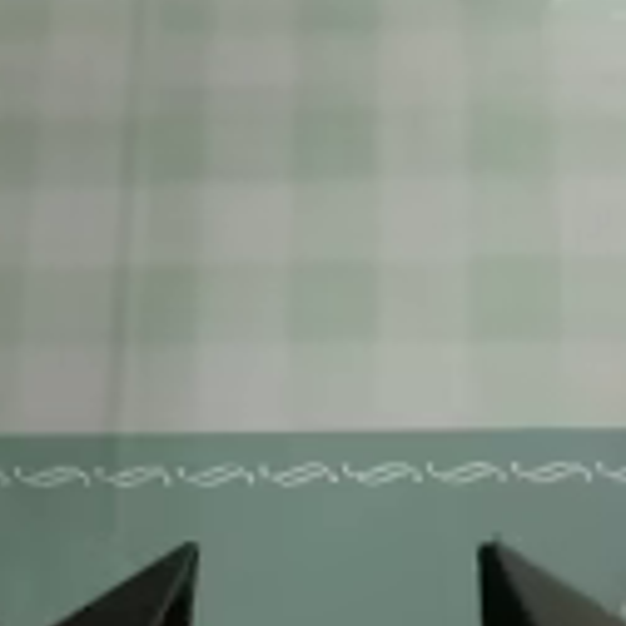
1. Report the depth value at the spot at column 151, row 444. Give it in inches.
It's 19.4 inches away.
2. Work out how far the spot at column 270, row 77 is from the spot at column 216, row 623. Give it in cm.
Best guess: 25.4 centimetres.
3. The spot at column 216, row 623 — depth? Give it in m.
Approximately 0.466 metres.
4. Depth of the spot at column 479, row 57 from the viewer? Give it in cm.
The camera is 53.9 centimetres from the spot at column 479, row 57.
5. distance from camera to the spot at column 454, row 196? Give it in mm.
Its depth is about 519 millimetres.
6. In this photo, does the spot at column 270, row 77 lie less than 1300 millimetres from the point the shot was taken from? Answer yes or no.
yes
